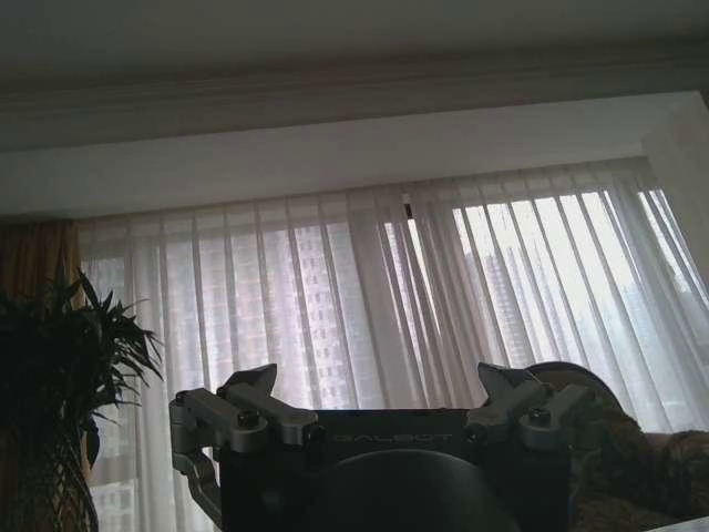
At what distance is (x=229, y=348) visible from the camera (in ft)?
7.94

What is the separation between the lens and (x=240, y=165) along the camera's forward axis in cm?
215.0

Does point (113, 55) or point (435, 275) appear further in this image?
point (435, 275)

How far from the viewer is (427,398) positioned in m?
2.45

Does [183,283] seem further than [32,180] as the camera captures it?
Yes

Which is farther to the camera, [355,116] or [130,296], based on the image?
[130,296]

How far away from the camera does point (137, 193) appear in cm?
224.1

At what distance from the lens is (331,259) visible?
2.65 m

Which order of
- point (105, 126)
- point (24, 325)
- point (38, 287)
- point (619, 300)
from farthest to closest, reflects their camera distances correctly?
point (619, 300)
point (38, 287)
point (105, 126)
point (24, 325)

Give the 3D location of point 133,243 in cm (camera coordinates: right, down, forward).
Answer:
(-132.1, -16.7, 257.1)

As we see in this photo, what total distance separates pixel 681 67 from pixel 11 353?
319.1 centimetres

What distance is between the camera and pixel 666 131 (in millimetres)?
2385

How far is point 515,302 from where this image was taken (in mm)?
2707

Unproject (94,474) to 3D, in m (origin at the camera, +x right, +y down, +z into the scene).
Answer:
(-1.329, 1.034, 2.191)

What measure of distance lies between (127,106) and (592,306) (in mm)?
2763

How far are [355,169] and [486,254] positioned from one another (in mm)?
1035

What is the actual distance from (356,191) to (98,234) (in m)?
1.56

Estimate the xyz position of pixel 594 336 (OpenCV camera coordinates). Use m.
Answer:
(1.469, 0.401, 2.670)

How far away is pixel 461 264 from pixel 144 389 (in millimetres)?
1975

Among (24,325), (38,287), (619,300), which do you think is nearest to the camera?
(24,325)

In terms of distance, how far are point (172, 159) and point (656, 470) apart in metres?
2.30

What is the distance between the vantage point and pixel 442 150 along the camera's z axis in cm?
235.7

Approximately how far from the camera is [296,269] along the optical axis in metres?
2.60
